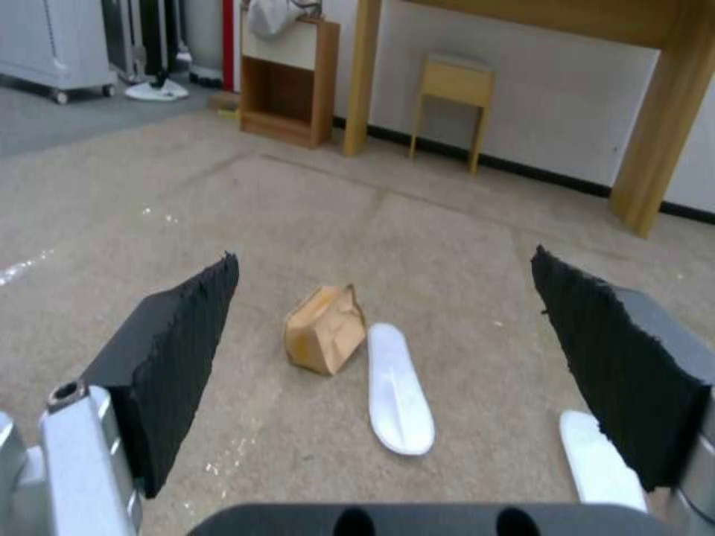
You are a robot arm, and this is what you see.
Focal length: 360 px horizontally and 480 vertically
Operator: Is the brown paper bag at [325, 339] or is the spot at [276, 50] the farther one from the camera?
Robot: The spot at [276, 50].
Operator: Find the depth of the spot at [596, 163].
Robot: Roughly 1.89 metres.
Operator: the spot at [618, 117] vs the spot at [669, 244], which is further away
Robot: The spot at [618, 117].
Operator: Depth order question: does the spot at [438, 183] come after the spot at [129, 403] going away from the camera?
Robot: Yes.
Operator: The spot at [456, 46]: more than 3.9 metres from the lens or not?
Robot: No.
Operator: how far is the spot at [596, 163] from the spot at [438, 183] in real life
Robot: Roughly 0.93 metres.
